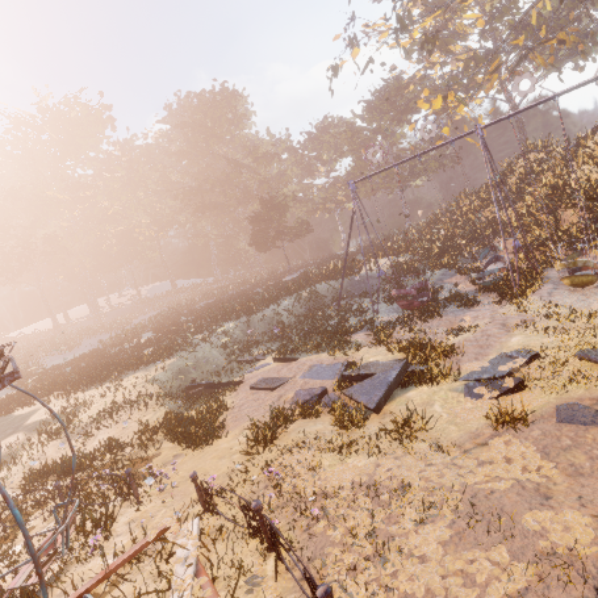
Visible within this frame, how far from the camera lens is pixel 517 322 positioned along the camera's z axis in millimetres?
12953

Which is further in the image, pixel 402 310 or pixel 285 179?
pixel 285 179

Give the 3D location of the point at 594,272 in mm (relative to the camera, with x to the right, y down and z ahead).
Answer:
(9245, -901, 13871)

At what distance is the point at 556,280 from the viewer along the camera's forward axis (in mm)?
16258

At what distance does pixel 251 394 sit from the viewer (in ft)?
47.1

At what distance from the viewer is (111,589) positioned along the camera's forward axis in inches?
261

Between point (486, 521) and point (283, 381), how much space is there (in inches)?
365

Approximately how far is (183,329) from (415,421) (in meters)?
21.5

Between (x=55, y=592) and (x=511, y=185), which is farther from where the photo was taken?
(x=511, y=185)

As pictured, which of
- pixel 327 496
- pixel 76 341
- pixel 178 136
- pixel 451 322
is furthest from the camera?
pixel 178 136

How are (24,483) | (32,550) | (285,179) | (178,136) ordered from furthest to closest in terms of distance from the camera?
(178,136) → (285,179) → (24,483) → (32,550)

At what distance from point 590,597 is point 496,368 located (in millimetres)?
6305

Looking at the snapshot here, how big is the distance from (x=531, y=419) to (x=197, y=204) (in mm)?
55539

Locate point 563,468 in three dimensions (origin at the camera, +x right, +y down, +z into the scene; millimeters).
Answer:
(3818, 2431, 6665)

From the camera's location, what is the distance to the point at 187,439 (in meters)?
11.0

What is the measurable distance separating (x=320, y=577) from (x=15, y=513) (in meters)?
3.79

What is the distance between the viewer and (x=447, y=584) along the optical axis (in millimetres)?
4953

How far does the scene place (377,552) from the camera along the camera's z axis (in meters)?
5.56

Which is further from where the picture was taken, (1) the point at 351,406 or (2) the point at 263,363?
(2) the point at 263,363

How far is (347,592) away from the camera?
17.2ft

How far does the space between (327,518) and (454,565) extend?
6.01 feet

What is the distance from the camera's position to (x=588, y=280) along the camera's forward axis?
13.9 meters

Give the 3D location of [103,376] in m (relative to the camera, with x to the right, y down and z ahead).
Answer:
(-9.49, 3.67, 20.08)
